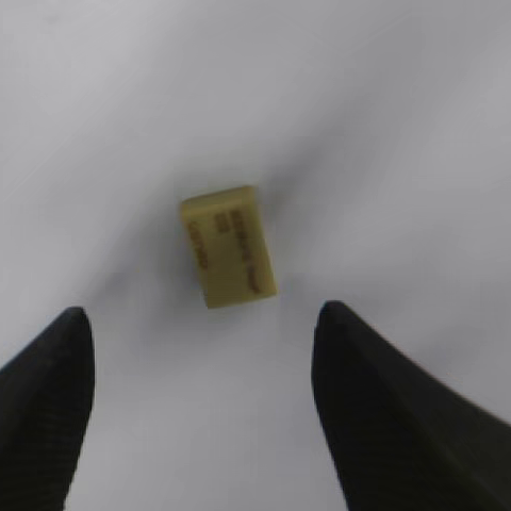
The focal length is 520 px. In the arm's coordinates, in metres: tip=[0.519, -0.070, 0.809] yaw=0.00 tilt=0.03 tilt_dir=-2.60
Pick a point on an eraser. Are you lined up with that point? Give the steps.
Eraser: at (223, 224)
Spot straight below the gripper: (205, 286)
Error right in the picture ≈ 0.004 m
Error up in the picture ≈ 0.019 m
Picture right, in the arm's axes = (cos(yaw), sin(yaw)) = (cos(0.00), sin(0.00)) = (1.000, 0.000)
Picture up, in the arm's axes = (-sin(yaw), cos(yaw)) = (0.000, 1.000)
Move = error right × picture right + error up × picture up = 0.004 × (1.000, 0.000) + 0.019 × (0.000, 1.000) = (0.004, 0.019) m
Goal = tip + move = (0.519, -0.070) + (0.004, 0.019) = (0.523, -0.051) m
Length of the move = √(0.004² + 0.019²) = 0.019 m
Lined up (within 0.02 m)? 0.019 < 0.02, so yes
